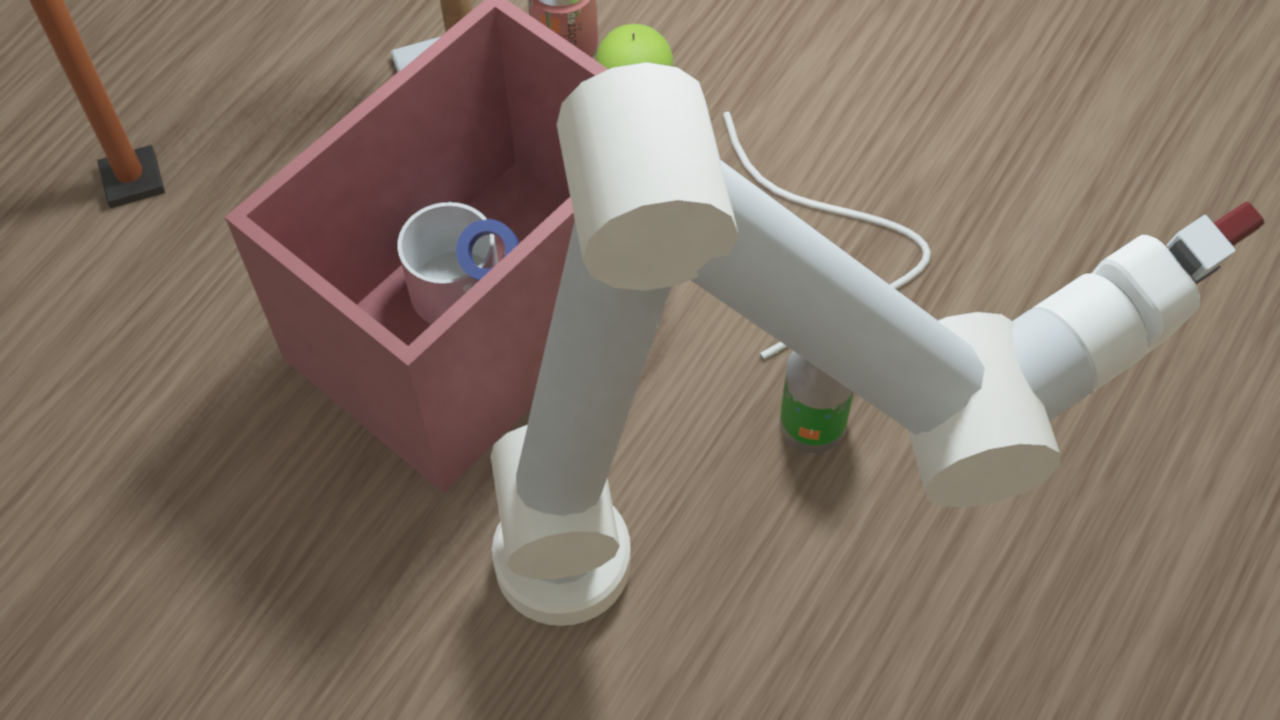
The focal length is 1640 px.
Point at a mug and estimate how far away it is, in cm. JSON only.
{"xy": [438, 257], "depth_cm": 149.0}
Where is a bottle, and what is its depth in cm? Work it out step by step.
Location: (813, 407)
Edges: (782, 398), (849, 412)
Apparent size = sqrt((849 - 782)**2 + (412 - 398)**2) = 68 px
Real size ~ 5.6 cm
Distance = focal length * real size / apparent size = 1640 * 5.6 / 68 = 135.1 cm
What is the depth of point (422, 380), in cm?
122.3
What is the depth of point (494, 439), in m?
1.399
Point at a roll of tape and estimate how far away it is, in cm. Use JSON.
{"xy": [477, 232], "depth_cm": 137.7}
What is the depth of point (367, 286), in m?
1.466
